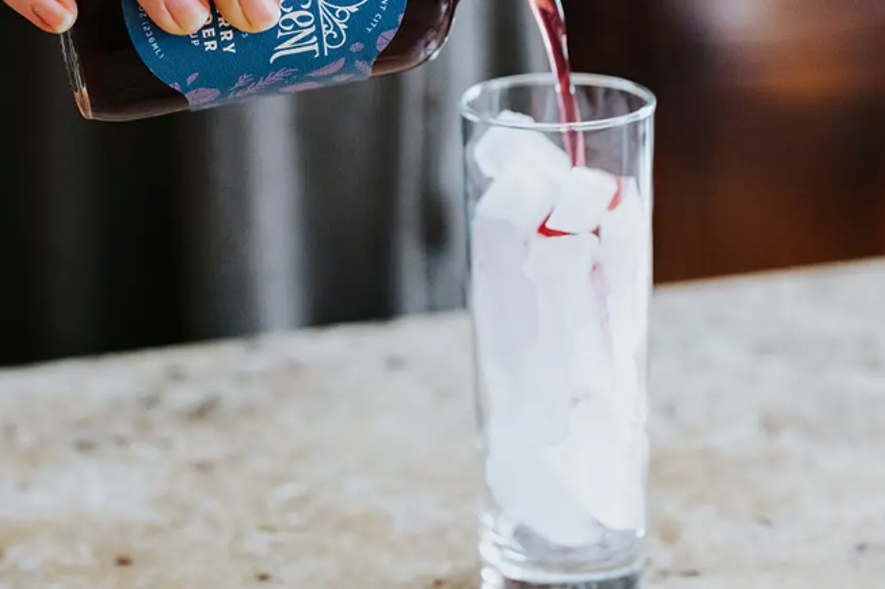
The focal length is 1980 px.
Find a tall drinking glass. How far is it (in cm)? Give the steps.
Location: (560, 326)
Edges: (552, 79), (564, 582)
Apparent span = √((564 − 552)² + (582 − 79)²) = 503 px
Actual span ≈ 15.4 cm
Depth = focal length × actual span / apparent span = 1980 × 15.4 / 503 = 60.6 cm
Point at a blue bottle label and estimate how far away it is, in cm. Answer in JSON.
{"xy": [309, 20], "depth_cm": 57.0}
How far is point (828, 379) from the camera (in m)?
0.756
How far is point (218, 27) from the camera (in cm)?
56.7
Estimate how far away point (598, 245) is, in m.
0.595
